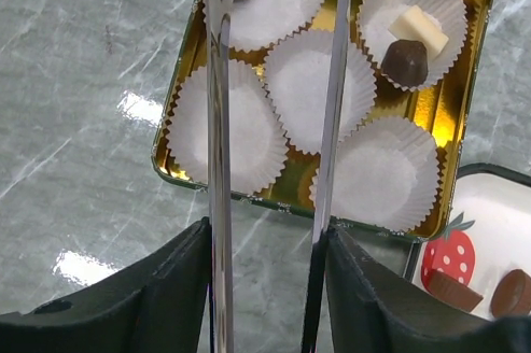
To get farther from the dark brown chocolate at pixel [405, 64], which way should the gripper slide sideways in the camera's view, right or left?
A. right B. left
B. left
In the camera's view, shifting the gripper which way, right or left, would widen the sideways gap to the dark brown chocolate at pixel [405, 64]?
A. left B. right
A. left
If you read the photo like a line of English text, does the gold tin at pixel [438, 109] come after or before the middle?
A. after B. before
A. after
